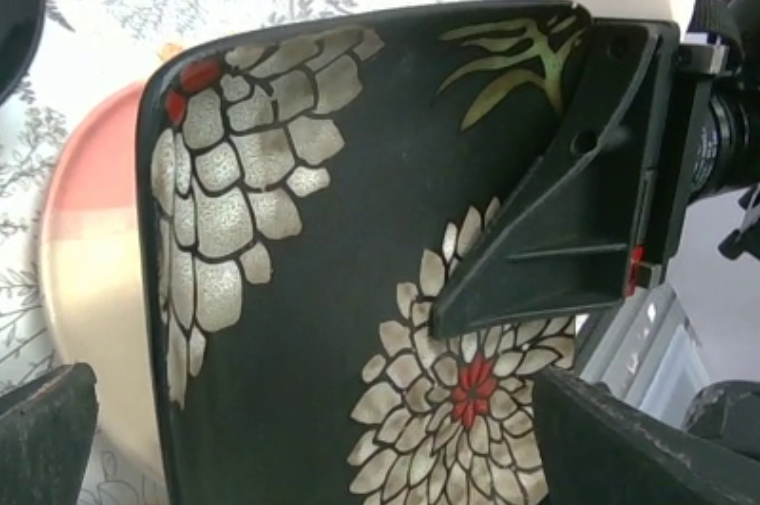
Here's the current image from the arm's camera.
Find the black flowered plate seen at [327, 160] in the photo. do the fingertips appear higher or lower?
Lower.
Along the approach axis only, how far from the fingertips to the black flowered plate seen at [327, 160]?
Approximately 6.1 centimetres.
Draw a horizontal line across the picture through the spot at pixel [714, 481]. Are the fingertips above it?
Yes.
